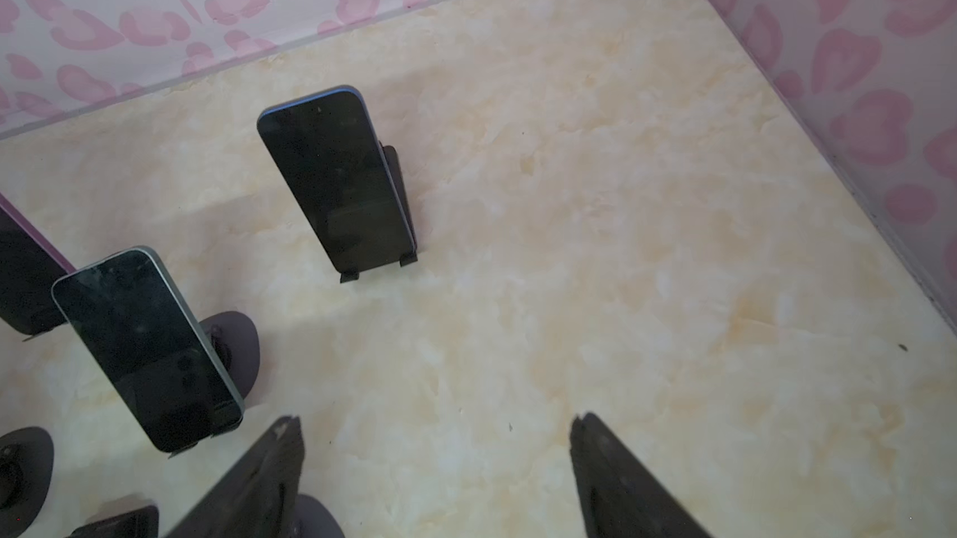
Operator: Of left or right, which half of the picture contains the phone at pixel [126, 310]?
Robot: left
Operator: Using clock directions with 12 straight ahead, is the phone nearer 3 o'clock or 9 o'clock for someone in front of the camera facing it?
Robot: 3 o'clock
